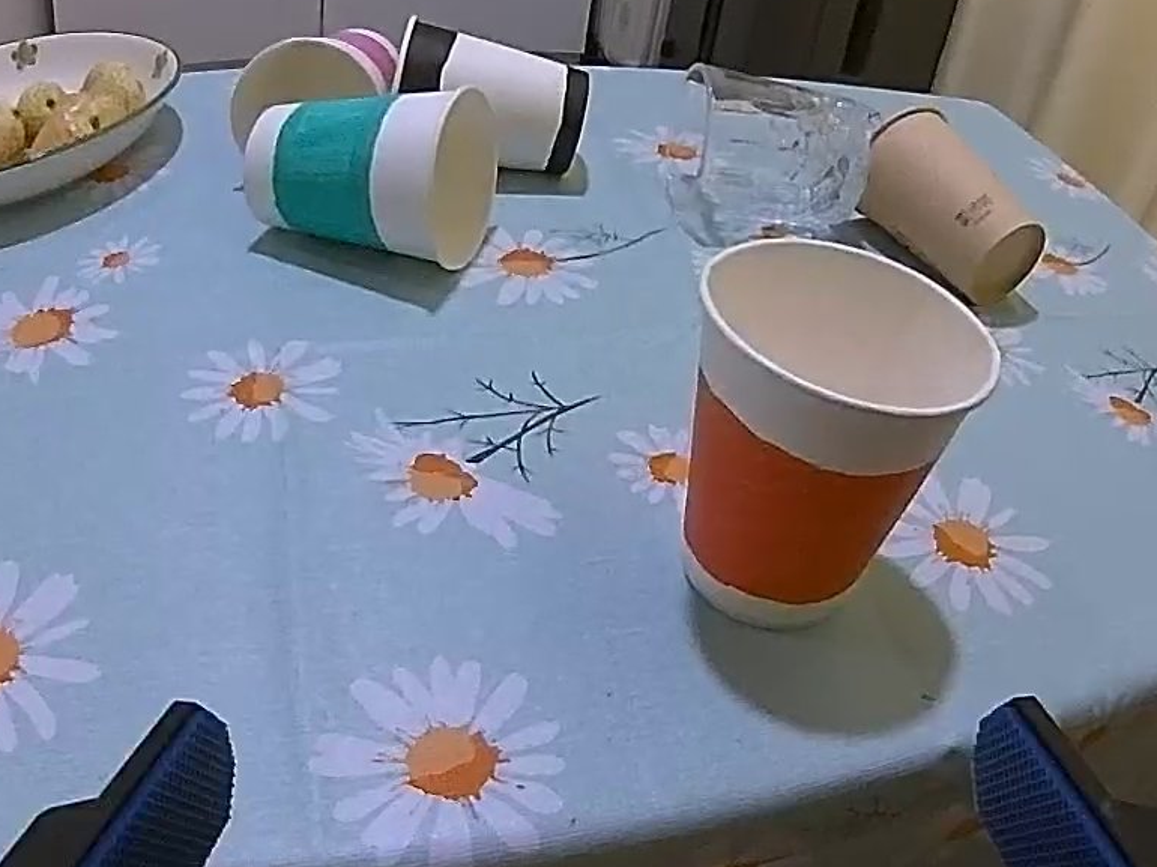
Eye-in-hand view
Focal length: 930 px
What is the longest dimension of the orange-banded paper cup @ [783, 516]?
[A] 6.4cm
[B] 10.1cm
B
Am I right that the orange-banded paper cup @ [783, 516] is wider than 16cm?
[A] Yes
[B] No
B
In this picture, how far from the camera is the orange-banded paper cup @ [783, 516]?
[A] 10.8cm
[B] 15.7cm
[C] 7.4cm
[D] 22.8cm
D
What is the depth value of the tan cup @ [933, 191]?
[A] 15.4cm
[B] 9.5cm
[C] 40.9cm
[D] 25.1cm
C
